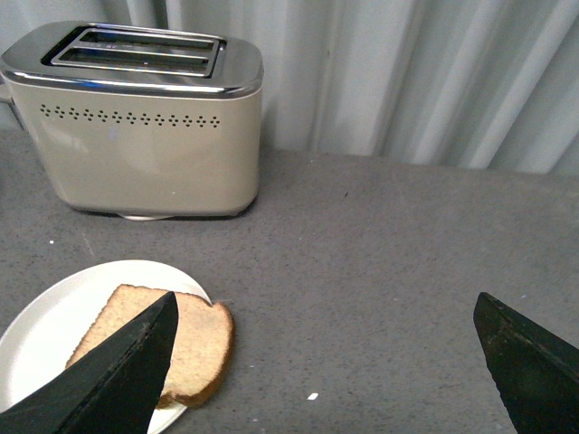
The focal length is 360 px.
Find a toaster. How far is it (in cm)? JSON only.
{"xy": [141, 117], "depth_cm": 35.0}
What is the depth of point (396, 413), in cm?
31.8
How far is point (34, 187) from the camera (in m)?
0.476
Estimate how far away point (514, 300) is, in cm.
42.5
